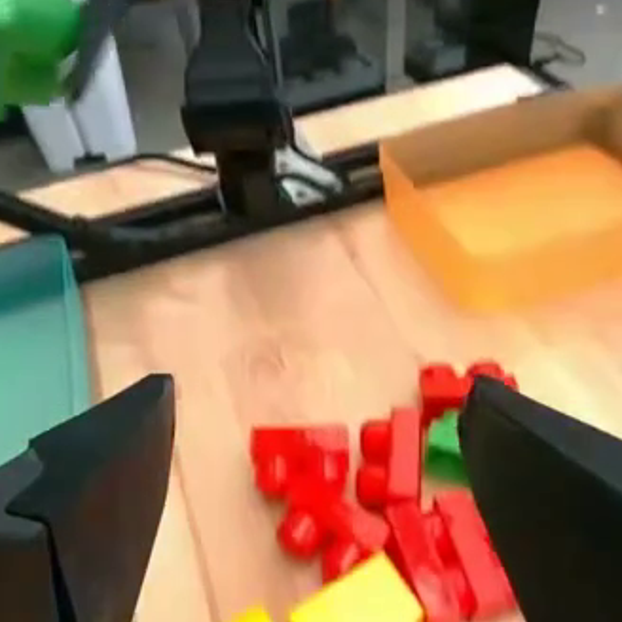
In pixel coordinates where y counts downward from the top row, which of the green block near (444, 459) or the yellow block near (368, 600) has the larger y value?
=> the yellow block
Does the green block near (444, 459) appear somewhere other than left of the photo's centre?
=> yes
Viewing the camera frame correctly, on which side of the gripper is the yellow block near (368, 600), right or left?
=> right
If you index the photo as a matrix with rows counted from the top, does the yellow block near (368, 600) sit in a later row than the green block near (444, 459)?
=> yes
